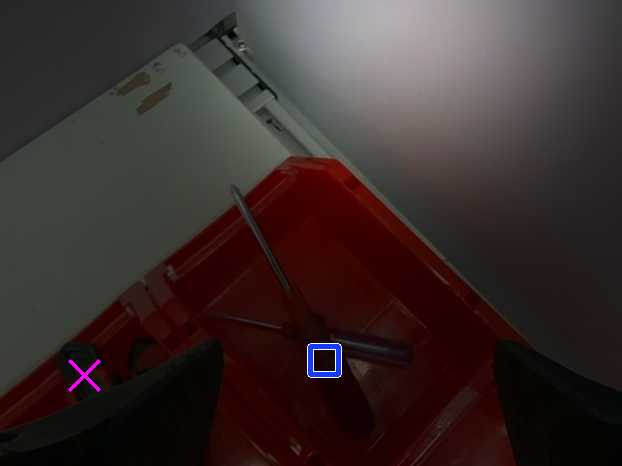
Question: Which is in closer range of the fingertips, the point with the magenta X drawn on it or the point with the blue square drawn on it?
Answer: point with the blue square drawn on it

